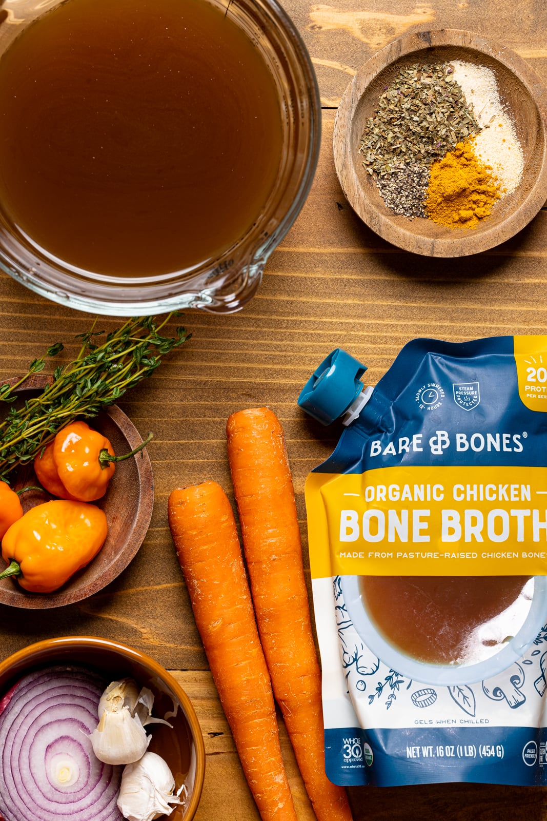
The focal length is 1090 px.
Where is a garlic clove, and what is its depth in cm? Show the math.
Pixel: (119, 737)
Endpoints: (98, 725), (144, 752)
Apparent size = √((144 − 98)² + (752 − 725)²) = 53 px
Actual size ≈ 2.5 cm
Depth = focal length × actual size ÷ apparent size = 1090 × 2.5 ÷ 53 = 51.4 cm
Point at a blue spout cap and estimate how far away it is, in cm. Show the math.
Pixel: (333, 387)
Endpoints: (313, 417), (352, 357)
Apparent size = √((352 − 313)² + (417 − 357)²) = 72 px
Actual size ≈ 3.4 cm
Depth = focal length × actual size ÷ apparent size = 1090 × 3.4 ÷ 72 = 51.5 cm
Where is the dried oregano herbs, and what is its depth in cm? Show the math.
Pixel: (417, 120)
Endpoints: (365, 167), (457, 83)
Apparent size = √((457 − 365)² + (167 − 83)²) = 125 px
Actual size ≈ 6.1 cm
Depth = focal length × actual size ÷ apparent size = 1090 × 6.1 ÷ 125 = 53.2 cm
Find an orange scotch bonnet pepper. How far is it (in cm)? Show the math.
Pixel: (79, 463)
Endpoints: (38, 477), (151, 437)
Apparent size = √((151 − 38)² + (477 − 437)²) = 120 px
Actual size ≈ 5.6 cm
Depth = focal length × actual size ÷ apparent size = 1090 × 5.6 ÷ 120 = 50.9 cm
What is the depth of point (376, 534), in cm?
52.1
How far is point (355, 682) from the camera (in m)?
0.516
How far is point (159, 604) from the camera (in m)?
0.536
